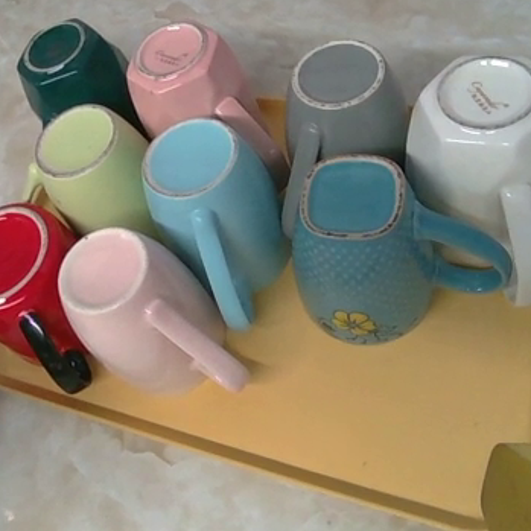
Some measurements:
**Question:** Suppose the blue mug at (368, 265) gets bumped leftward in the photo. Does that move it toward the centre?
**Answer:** Yes

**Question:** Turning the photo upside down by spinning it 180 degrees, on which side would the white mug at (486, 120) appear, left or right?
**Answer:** Left

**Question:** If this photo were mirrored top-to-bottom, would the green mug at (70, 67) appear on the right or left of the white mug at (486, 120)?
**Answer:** Left

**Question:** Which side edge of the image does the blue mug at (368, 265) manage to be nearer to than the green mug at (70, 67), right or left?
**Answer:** Right

